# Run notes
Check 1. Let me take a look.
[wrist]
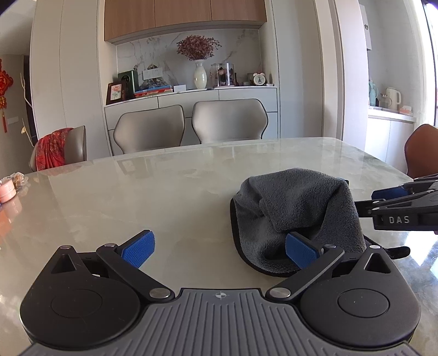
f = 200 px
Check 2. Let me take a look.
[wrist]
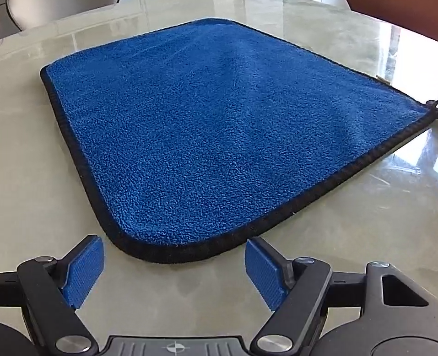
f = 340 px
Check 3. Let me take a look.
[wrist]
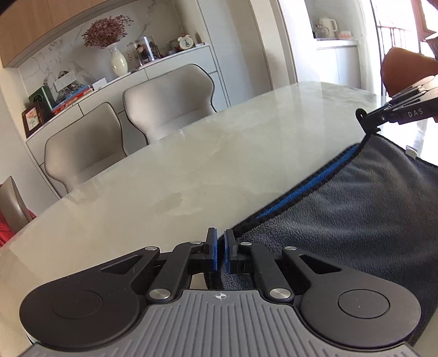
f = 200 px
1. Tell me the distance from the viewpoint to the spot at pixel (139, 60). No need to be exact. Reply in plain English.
I'd estimate 1085 millimeters.
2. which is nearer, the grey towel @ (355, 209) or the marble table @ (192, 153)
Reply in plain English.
The grey towel is closer to the camera.
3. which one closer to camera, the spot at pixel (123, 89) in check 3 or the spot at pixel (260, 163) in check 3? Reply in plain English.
That's the spot at pixel (260, 163) in check 3.
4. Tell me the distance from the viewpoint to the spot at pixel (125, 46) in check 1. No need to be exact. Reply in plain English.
About 1349 millimeters from the camera.
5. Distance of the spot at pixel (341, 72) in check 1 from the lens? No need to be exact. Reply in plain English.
It's 1057 millimeters away.
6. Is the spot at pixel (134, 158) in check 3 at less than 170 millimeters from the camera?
No.
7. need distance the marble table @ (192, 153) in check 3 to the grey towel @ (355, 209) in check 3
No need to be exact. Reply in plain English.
Somewhere around 274 millimeters.
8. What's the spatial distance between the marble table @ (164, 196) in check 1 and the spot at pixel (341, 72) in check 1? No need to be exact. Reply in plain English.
Approximately 1398 millimeters.
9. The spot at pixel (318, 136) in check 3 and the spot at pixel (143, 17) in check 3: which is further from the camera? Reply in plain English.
The farther one is the spot at pixel (143, 17) in check 3.
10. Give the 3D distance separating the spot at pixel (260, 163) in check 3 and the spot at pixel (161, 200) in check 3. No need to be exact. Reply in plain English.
Looks like 144 millimeters.
